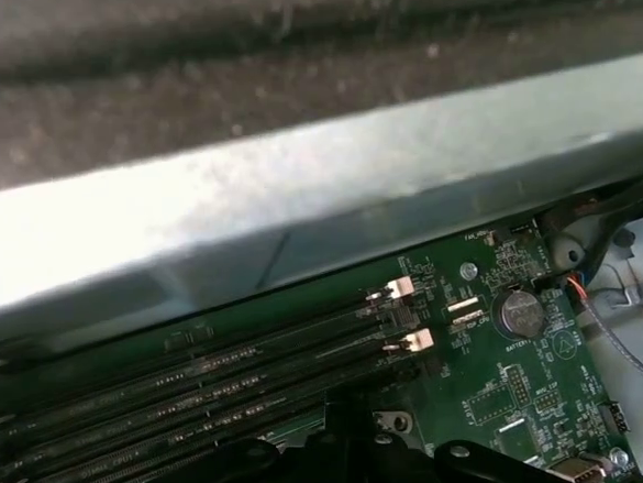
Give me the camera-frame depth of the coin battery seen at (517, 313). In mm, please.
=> Roughly 184mm
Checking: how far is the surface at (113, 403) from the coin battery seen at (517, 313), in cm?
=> Roughly 16.0cm
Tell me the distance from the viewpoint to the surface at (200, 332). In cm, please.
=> Roughly 16.0cm
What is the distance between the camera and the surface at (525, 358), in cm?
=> Roughly 18.7cm
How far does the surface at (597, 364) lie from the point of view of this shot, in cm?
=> Roughly 20.9cm
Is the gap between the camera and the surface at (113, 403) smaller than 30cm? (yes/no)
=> Yes
